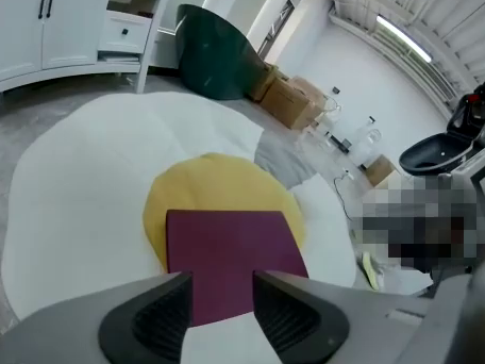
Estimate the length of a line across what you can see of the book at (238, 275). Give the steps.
Real size ~ 14.7 cm
Edge pixels: (219, 210), (249, 312)
Size in pixels = sqrt((249 - 219)**2 + (312 - 210)**2) = 106 px
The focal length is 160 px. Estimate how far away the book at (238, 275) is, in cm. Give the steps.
Depth = focal length * real size / size in pixels = 160 * 14.7 / 106 = 22.2 cm
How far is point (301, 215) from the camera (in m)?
0.397
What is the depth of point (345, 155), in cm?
291.4
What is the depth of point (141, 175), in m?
0.297
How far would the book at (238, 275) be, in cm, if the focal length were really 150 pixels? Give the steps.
Depth = focal length * real size / size in pixels = 150 * 14.7 / 106 = 20.8 cm
